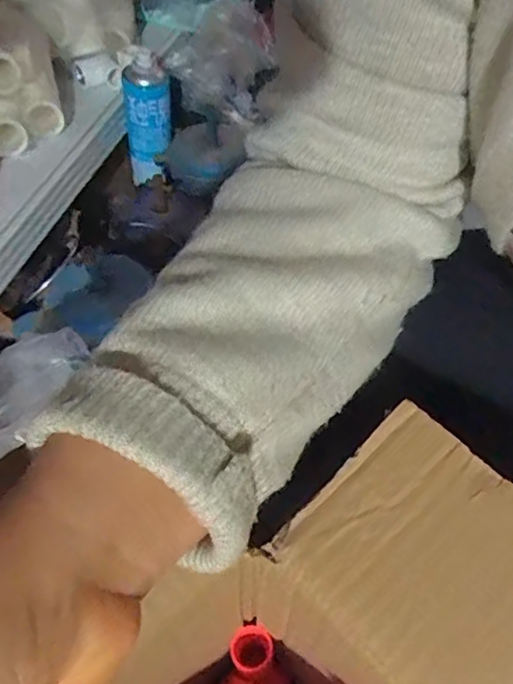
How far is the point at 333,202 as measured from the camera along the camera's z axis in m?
0.240

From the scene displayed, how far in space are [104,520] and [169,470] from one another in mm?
22

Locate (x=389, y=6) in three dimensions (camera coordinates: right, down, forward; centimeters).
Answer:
(4.9, -12.2, 21.0)

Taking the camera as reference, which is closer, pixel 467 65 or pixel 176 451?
pixel 176 451

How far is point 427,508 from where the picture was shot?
0.226 metres

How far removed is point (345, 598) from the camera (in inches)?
8.57

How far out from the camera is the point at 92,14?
971 millimetres

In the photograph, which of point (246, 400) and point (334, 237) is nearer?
point (246, 400)

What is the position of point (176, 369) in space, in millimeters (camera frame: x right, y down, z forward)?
(-26, 9, 188)

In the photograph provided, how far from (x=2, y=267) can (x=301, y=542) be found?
571 mm

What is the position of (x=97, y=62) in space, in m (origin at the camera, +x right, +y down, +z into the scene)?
(-0.255, -0.450, 0.948)

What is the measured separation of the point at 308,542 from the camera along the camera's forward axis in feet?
0.754

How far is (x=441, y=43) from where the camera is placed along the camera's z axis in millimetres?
216

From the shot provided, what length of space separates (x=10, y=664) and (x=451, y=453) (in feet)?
0.571

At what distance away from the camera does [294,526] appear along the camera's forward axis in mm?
235

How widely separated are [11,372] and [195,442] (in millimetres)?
407

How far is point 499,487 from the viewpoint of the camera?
0.730 feet

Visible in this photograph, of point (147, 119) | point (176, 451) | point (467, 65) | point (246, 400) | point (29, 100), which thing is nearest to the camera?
point (176, 451)

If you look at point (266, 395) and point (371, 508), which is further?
point (371, 508)

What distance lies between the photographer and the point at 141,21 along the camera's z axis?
104.9 centimetres

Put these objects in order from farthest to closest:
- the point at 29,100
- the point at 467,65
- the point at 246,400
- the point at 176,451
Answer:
the point at 29,100 > the point at 467,65 > the point at 246,400 > the point at 176,451

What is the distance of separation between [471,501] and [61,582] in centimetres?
15.6

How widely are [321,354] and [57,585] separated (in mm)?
122
